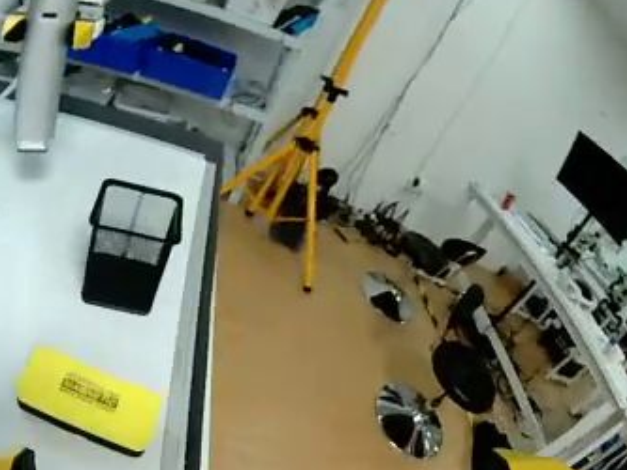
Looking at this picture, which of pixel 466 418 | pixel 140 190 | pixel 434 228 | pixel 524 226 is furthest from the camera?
pixel 434 228

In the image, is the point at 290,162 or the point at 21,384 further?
the point at 290,162

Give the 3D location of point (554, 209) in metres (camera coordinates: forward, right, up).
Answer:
(3.285, 2.303, 0.309)

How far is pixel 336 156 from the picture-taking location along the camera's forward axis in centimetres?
265.7

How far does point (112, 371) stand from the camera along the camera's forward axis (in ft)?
0.943

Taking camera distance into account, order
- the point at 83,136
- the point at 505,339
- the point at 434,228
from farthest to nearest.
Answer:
the point at 434,228, the point at 505,339, the point at 83,136

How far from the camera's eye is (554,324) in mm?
3027

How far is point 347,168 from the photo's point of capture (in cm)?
272.0

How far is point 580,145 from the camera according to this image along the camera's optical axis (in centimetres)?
196.8

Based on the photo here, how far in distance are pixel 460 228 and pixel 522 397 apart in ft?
5.485

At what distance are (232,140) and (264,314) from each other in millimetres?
1110

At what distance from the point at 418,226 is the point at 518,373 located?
1.367 m

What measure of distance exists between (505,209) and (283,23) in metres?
1.549

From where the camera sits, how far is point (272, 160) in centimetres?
188.3

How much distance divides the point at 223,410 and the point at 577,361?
2973mm

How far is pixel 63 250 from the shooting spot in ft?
1.177

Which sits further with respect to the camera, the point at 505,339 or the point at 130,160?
the point at 505,339

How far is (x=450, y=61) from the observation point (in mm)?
2397

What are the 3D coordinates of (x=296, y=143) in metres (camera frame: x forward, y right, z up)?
(1.786, -0.071, 0.418)

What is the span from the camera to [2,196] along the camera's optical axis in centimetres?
36.8

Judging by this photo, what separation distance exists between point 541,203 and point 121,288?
12.133 feet

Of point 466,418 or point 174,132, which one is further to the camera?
point 466,418

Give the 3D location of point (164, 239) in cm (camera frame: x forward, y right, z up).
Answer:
(30.7, -12.0, -0.2)
